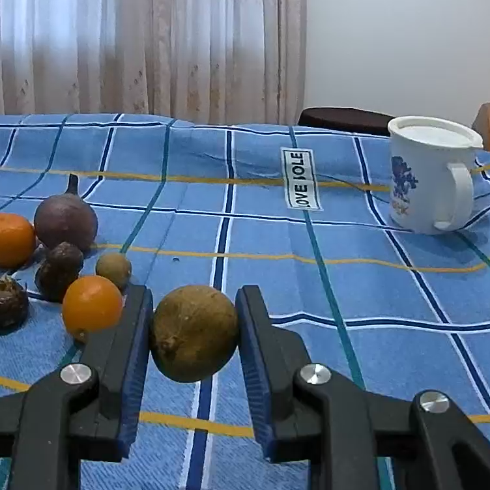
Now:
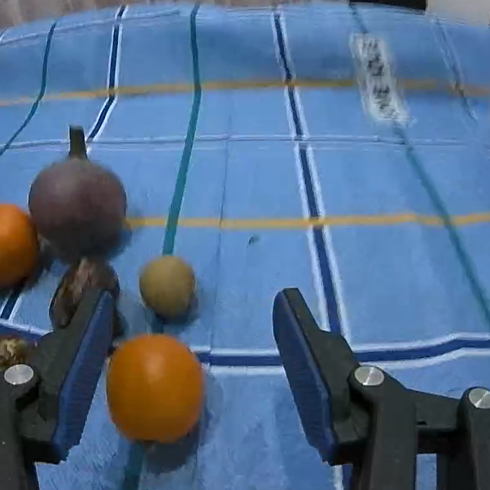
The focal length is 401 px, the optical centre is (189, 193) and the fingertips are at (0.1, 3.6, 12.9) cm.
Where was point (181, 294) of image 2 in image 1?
[120, 272]
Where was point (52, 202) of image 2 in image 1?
[50, 214]
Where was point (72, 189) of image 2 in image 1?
[65, 209]
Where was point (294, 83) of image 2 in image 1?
[235, 181]
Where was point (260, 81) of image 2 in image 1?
[210, 177]
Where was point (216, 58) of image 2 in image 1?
[180, 159]
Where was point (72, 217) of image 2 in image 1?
[61, 224]
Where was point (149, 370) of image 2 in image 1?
[90, 292]
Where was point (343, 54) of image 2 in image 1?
[275, 161]
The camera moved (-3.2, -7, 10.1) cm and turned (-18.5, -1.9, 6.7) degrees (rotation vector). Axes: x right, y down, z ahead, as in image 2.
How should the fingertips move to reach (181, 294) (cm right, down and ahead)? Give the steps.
Same point in image 1: (120, 272)
Lens distortion: small
Corrected for the turn = (120, 272) rotated by (18.5, 1.9, -6.7) degrees = (136, 148)
Parallax in y = 148 - 294 = -146 px
Pixels from centre = 148 - 193 = -45 px
Depth = (focal length * move down - pixels from centre * move ahead) / parallax = (401 * (-7) - (-45) * 10.1) / (-146) = (-2807 - (-454.5)) / (-146) = -2352.5 / (-146) = 16.1 cm
Right of the camera = (x - centre x) * depth / focal length = (181 - 189) * 16.1 / 401 = -0.3 cm
Down from the camera = (y - centre y) * depth / focal length = (294 - 193) * 16.1 / 401 = 4.1 cm
Offset = (right, down, depth) - fingertips = (-0.3, 4.1, 16.1) - (0.1, 3.6, 12.9) = (-0.4, 0.5, 3.2) cm
Between the fingers? no
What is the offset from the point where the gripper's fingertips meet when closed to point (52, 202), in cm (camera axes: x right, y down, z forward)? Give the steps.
Same point in image 1: (50, 214)
Lens distortion: small
Corrected for the turn = (50, 214) rotated by (18.5, 1.9, -6.7) degrees = (57, 99)
Parallax in y = 99 - 202 = -103 px
Pixels from centre = 99 - 193 = -94 px
Depth = (focal length * move down - pixels from centre * move ahead) / parallax = (401 * (-7) - (-94) * 10.1) / (-103) = (-2807 - (-949.4)) / (-103) = -1857.6 / (-103) = 18.0 cm
Right of the camera ≈ -6.5 cm
Down from the camera ≈ 0.4 cm
Offset = (right, down, depth) - fingertips = (-6.5, 0.4, 18.0) - (0.1, 3.6, 12.9) = (-6.6, -3.2, 5.1) cm
Between the fingers? no
